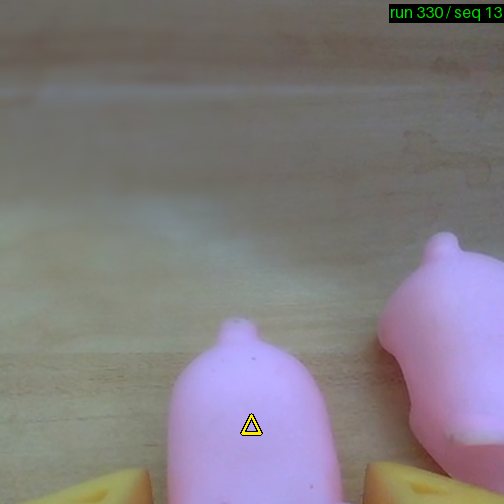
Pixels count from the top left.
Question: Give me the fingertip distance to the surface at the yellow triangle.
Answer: 2.3 centimetres

